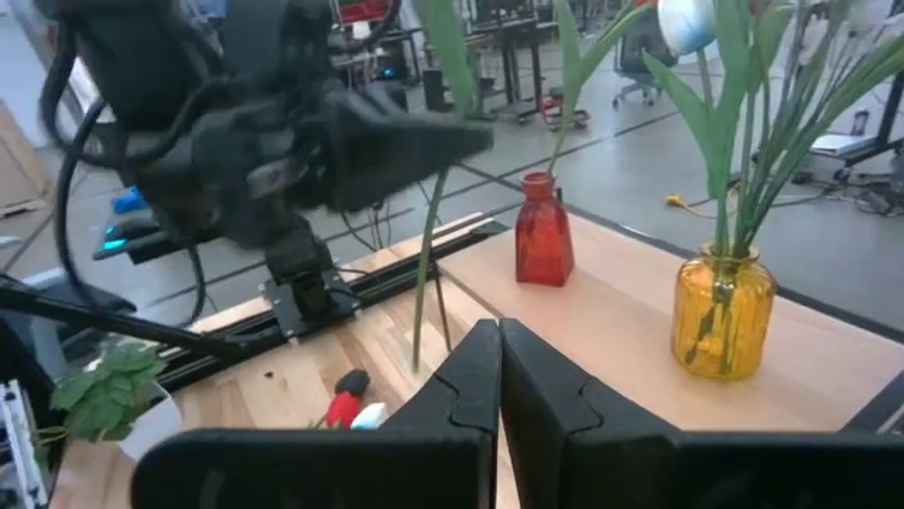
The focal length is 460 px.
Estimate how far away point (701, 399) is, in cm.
32.4
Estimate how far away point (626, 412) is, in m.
0.063
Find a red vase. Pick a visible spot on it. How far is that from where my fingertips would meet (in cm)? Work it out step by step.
Where the fingertips would meet: pixel (498, 335), depth ≈ 10.9 cm
Red vase: pixel (544, 253), depth ≈ 46.9 cm
Ahead = object depth − fingertip depth = 46.9 − 10.9 = 36.0 cm
Right of the fingertips ≈ 8.2 cm
Down from the fingertips ≈ -2.2 cm
Distance = √(ahead² + right² + down²) = √(36.0² + 8.2² + (-2.2)²) = 37.0 cm
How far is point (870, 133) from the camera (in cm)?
276.1
